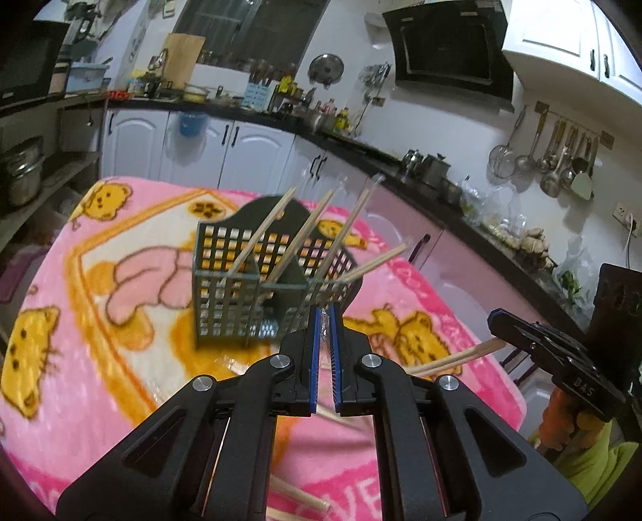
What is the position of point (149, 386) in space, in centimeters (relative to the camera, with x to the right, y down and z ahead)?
(-17.1, 13.1, 17.7)

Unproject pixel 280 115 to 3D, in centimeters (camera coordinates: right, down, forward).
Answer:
(-30.6, -106.2, 165.0)

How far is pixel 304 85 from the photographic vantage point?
1711mm

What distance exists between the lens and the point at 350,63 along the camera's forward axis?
1691 mm

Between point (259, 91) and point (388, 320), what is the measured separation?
1.958 metres

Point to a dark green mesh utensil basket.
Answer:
(241,297)

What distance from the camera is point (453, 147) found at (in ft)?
3.622

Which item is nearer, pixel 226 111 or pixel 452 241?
pixel 452 241

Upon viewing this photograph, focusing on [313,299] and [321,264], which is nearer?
[313,299]

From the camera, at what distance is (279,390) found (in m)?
0.067

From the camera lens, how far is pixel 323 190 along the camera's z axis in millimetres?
1165

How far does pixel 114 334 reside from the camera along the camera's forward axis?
0.199 m

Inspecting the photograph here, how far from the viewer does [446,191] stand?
2.337 ft

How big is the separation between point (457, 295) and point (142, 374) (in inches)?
25.63

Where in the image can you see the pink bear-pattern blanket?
[100, 381]

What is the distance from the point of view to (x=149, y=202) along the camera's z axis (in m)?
0.442

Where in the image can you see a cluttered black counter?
(249, 108)

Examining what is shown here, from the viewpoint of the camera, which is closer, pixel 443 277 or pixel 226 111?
pixel 443 277

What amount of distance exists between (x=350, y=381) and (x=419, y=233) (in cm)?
67.6

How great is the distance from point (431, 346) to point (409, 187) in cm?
48.1
